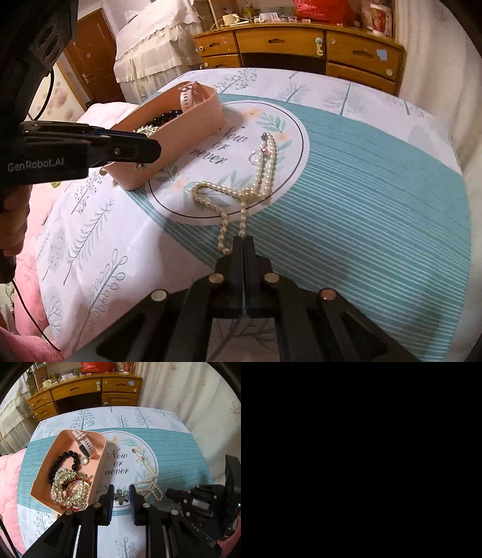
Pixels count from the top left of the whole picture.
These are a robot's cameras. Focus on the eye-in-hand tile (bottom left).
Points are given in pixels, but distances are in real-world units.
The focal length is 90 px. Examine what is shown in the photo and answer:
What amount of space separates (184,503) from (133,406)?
94.4cm

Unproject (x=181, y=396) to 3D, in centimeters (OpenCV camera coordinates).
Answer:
(31.5, -33.4, 31.8)

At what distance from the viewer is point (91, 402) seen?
745 millimetres

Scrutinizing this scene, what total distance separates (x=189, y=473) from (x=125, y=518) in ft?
0.694

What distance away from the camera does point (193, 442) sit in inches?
11.00

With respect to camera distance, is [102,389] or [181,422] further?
[102,389]

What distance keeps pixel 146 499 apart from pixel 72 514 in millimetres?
152

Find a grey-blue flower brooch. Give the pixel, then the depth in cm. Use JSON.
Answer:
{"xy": [121, 495], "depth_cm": 12.6}

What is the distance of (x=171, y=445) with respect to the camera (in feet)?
0.833

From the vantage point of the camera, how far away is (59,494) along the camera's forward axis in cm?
14.6

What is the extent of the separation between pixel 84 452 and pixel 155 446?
0.187 m

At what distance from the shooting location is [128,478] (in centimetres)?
19.5

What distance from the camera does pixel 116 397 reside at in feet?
2.387

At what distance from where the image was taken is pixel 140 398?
28.19 inches

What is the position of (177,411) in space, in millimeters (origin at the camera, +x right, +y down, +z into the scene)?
(311, -268, 382)

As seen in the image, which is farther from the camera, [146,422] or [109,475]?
[146,422]

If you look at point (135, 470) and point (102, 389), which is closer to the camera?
point (135, 470)

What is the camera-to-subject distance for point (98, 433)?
19.1 centimetres
